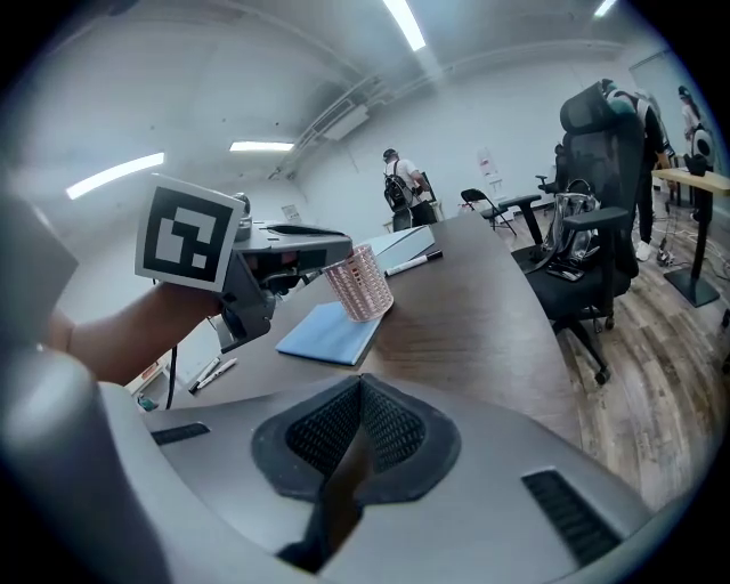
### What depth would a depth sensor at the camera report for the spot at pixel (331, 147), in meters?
3.4

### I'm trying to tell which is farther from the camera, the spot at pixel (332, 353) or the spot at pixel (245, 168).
spot at pixel (245, 168)

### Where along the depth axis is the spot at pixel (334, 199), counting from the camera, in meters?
4.1

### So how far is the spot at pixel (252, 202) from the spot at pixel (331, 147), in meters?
2.3

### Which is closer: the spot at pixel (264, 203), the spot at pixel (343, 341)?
spot at pixel (343, 341)

